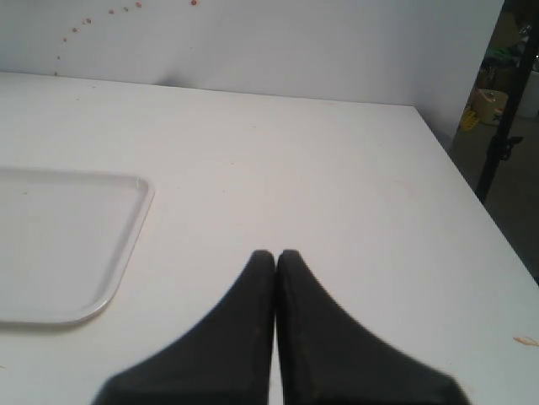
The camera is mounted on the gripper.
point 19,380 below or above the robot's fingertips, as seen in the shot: below
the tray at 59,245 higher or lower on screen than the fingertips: higher
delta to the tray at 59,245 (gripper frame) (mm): 185 left, 106 down, 232 forward
